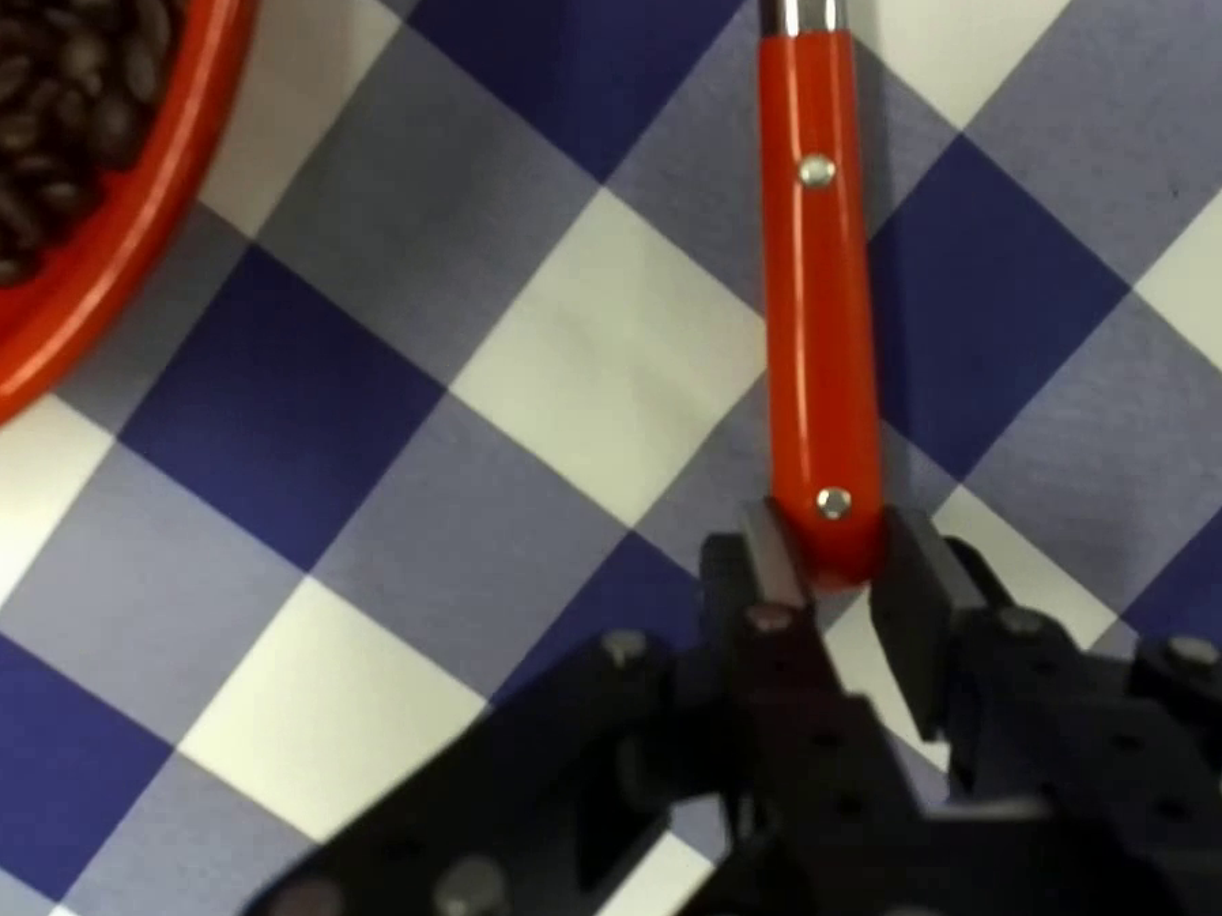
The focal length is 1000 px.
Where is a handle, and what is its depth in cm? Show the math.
Location: (823, 411)
Endpoints: (765, 281), (867, 277)
Apparent size = √((867 - 765)² + (281 - 277)²) = 102 px
True size ≈ 1.6 cm
Distance from the camera = focal length × true size / apparent size = 1000 × 1.6 / 102 = 15.7 cm
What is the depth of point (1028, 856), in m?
0.09
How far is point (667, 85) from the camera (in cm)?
16.1
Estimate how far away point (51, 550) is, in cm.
17.9
